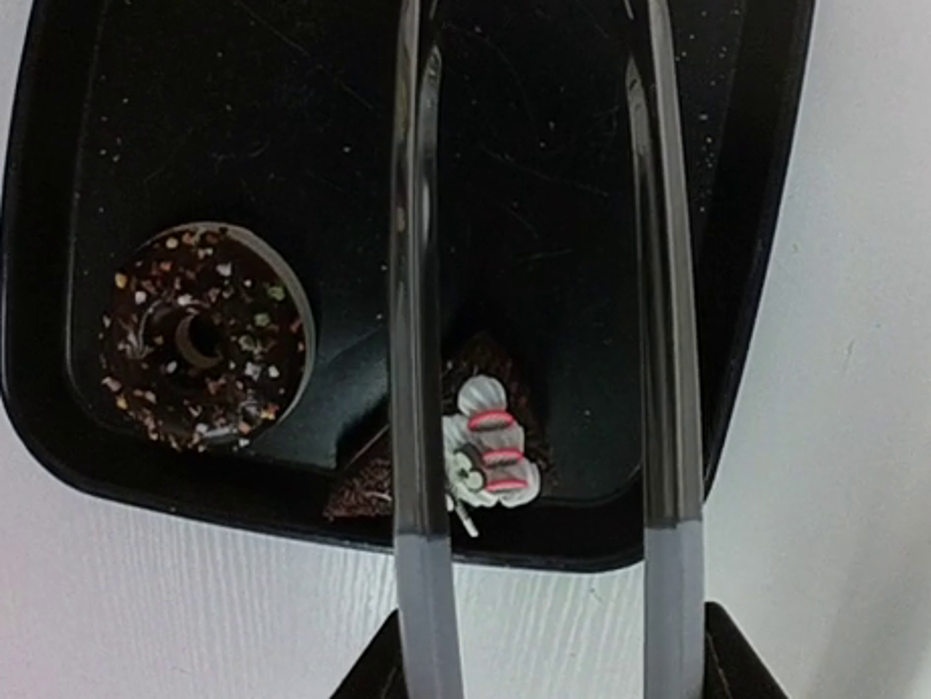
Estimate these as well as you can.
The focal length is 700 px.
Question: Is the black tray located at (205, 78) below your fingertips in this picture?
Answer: No.

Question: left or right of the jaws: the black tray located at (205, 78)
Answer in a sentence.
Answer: To grasp the black tray located at (205, 78), the jaws have to slide left.

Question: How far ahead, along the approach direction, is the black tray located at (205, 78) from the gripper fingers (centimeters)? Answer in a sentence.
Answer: Along the gripper's pointing direction, the black tray located at (205, 78) lies ahead of the fingertips by 14.4 centimeters.

